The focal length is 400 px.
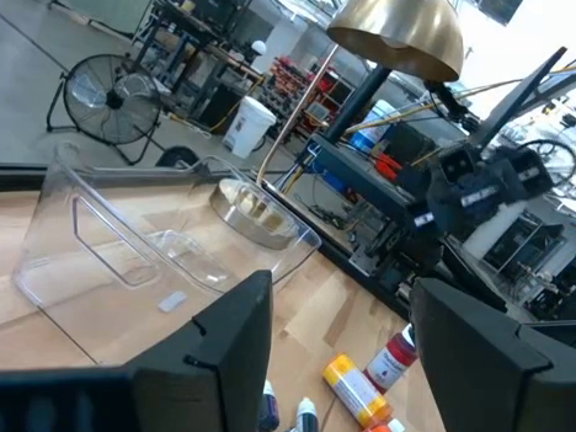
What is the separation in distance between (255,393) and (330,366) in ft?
0.981

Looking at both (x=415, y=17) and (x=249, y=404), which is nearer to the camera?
(x=249, y=404)

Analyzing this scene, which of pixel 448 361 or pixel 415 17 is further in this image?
pixel 415 17

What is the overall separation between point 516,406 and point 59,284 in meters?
0.277

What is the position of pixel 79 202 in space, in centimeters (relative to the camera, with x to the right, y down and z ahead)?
(-12.5, -0.8, 24.6)

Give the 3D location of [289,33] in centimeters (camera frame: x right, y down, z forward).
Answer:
(2.1, -160.6, 352.7)

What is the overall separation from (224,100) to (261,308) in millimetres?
3269

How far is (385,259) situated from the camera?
729mm

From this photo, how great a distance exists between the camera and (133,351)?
267mm

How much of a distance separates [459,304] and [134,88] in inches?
80.05

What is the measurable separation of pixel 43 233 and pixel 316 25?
12.011 ft

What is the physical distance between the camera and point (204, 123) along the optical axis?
3.221 meters

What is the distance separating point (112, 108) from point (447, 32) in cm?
173.4

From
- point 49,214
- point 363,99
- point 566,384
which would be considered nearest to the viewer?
point 566,384

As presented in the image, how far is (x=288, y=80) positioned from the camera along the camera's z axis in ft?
11.492

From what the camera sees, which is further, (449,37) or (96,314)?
(449,37)

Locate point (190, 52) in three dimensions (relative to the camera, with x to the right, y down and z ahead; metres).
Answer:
(-0.713, -1.200, 2.970)

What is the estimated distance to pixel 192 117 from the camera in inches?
124.49

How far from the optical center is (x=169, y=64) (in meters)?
2.969

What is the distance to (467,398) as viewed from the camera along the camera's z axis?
0.075 metres

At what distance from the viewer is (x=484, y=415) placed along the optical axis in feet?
0.224

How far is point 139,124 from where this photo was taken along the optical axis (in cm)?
195.0

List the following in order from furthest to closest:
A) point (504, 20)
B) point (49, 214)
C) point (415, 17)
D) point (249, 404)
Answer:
point (504, 20)
point (415, 17)
point (49, 214)
point (249, 404)
